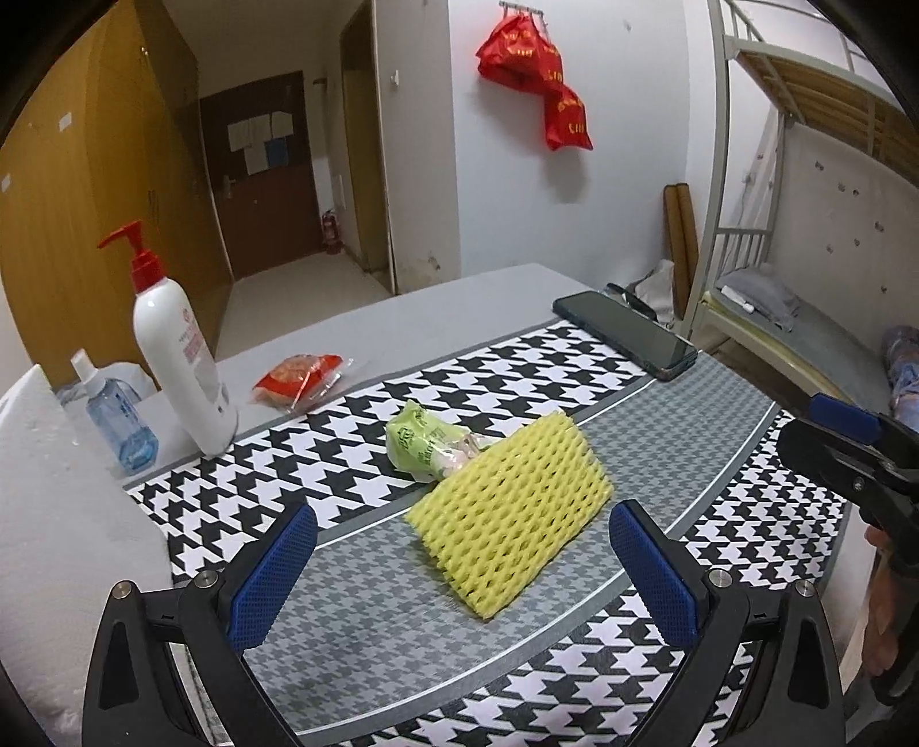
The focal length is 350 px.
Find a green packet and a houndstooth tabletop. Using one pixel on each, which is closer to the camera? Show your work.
Green packet: pixel (422, 442), depth ~ 20.4 cm
Houndstooth tabletop: pixel (356, 620), depth ~ 15.5 cm
Comparison: 15.5 < 20.4
Closer: houndstooth tabletop
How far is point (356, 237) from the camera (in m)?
2.58
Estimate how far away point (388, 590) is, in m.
0.17
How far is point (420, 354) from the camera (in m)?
0.34
